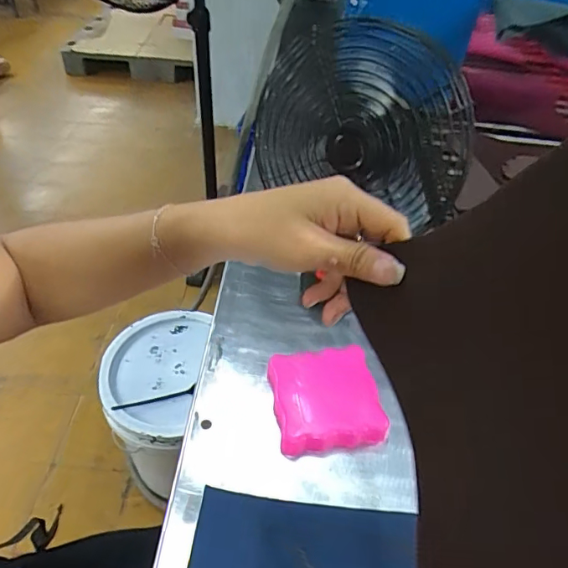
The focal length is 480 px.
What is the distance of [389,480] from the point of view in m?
0.44

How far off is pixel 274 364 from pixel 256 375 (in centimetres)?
2.3

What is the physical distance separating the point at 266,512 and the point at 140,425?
547 millimetres

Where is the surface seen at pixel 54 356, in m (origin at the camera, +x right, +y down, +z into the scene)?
(-0.655, 0.207, 1.382)

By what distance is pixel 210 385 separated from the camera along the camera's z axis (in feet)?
1.66

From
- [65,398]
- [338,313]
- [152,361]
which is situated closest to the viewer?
[338,313]

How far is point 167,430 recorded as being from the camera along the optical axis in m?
0.88

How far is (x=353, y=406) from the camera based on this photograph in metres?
0.47

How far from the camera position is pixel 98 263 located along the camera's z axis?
1.163 ft

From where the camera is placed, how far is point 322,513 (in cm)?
40.6

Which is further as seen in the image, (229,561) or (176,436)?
(176,436)

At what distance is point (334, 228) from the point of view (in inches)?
11.03

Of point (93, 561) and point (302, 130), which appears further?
point (93, 561)

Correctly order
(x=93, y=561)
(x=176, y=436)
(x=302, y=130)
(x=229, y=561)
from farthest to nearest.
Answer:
(x=176, y=436) → (x=93, y=561) → (x=302, y=130) → (x=229, y=561)

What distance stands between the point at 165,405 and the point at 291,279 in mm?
450

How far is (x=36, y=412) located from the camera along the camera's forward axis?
4.180ft

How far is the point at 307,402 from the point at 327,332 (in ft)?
0.38

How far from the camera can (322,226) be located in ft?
0.92

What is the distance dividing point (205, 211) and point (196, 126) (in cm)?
229.0

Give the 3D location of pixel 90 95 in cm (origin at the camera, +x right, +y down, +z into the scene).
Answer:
(-104.0, -101.3, 260.4)

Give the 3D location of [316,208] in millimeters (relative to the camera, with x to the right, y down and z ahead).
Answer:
(19, -44, 278)

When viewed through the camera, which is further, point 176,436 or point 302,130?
point 176,436

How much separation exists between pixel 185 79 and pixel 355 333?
7.778 feet
